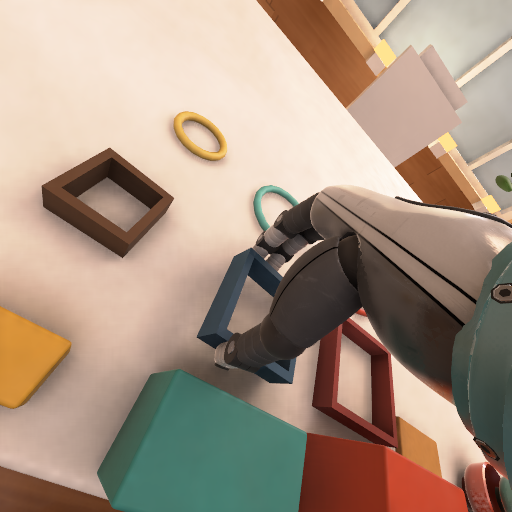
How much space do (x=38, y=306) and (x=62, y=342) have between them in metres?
0.038

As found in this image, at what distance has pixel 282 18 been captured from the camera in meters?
1.634

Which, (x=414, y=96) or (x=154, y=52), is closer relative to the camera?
(x=154, y=52)

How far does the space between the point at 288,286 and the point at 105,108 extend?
23.0 centimetres

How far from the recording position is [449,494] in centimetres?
16.2

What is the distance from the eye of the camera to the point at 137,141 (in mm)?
210

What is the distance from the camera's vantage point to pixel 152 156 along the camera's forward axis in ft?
0.699

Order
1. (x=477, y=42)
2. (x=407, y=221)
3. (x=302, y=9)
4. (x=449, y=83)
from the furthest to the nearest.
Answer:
(x=302, y=9)
(x=477, y=42)
(x=449, y=83)
(x=407, y=221)

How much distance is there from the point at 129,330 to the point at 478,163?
250.8cm

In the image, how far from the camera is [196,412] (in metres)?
0.108

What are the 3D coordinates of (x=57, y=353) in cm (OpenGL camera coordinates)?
(-8.7, -4.3, -10.3)

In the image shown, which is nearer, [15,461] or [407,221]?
[407,221]

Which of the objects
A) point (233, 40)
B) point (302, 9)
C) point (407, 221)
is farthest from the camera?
point (302, 9)

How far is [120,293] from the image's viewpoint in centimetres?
15.2

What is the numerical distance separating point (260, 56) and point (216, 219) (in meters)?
0.459

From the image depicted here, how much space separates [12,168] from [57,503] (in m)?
0.852

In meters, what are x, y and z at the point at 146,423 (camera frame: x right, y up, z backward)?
(-0.047, -0.072, -0.100)

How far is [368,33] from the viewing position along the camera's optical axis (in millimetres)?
1465

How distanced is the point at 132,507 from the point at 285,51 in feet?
2.709

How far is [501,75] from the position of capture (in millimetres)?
1454

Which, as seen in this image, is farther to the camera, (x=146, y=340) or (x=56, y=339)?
(x=146, y=340)

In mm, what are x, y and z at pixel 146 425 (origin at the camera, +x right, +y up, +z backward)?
(-46, -72, -99)

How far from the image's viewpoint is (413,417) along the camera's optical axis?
289 mm
